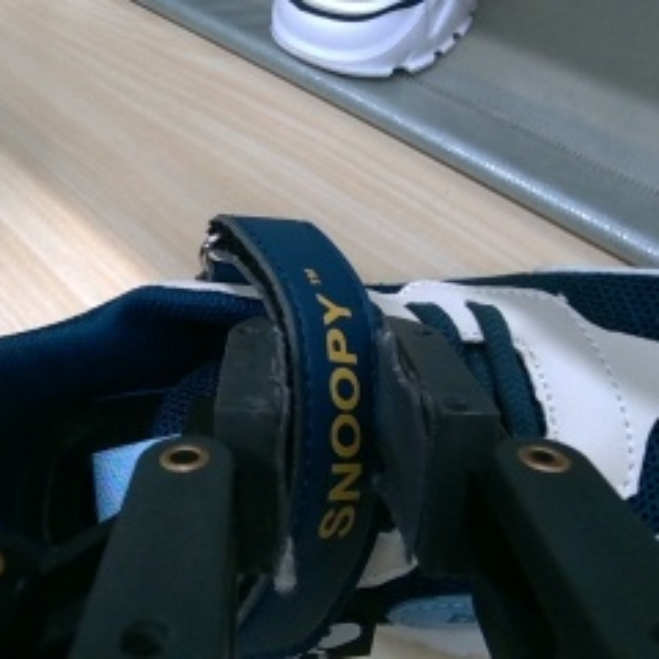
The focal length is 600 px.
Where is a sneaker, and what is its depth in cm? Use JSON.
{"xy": [358, 37], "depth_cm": 23.4}
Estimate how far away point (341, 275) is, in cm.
10.1
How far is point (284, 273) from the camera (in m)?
0.094
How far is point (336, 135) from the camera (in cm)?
25.1
